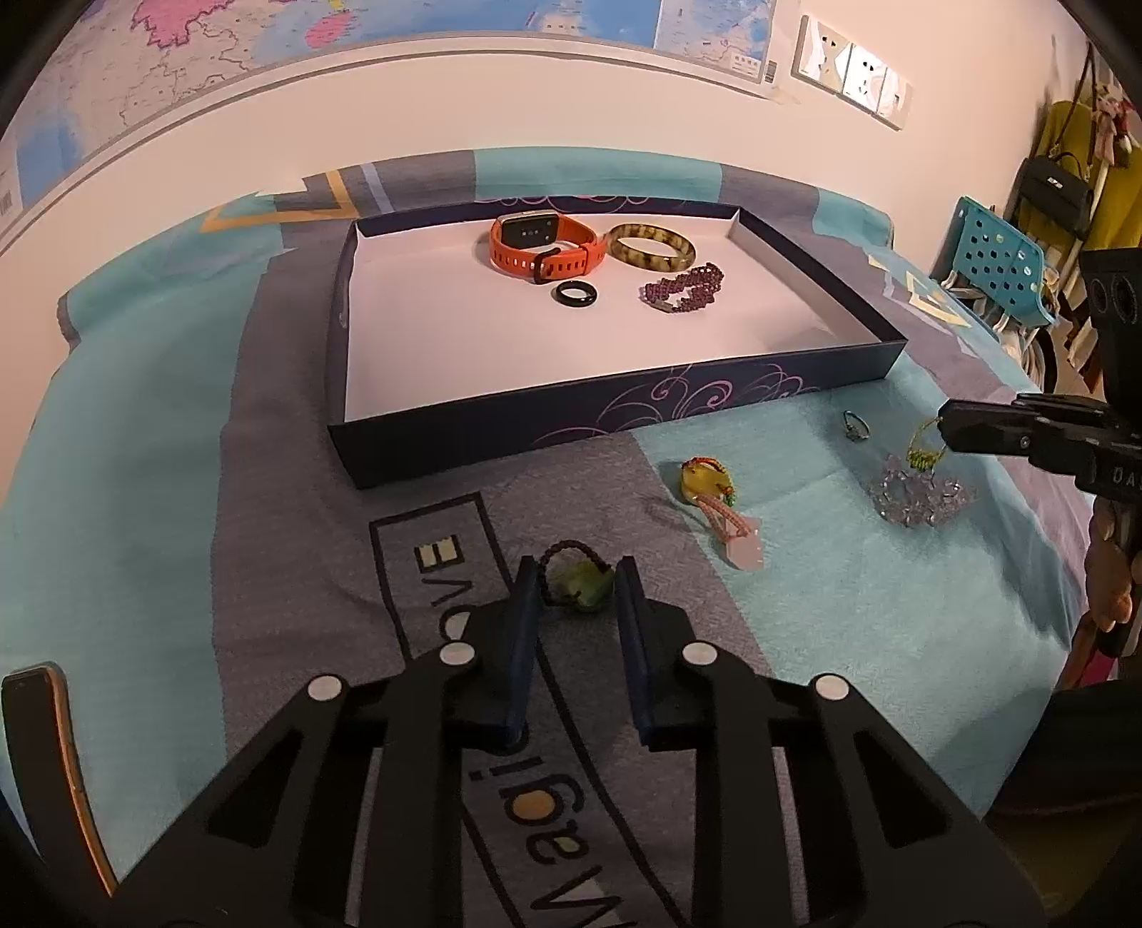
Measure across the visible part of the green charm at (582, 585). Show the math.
Physical size ≈ 1.5 cm
Endpoints: (574, 608), (592, 562)
Size in the image = sqrt((592 - 574)^2 + (608 - 562)^2) = 49 px
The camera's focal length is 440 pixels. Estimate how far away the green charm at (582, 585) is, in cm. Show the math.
Distance from the camera = focal length * physical size / size in the image = 440 * 1.5 / 49 = 13.5 cm
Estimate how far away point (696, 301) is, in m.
0.238
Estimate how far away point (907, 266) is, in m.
0.415
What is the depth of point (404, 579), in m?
0.123
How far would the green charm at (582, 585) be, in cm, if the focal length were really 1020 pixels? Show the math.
Distance from the camera = focal length * physical size / size in the image = 1020 * 1.5 / 49 = 31.2 cm
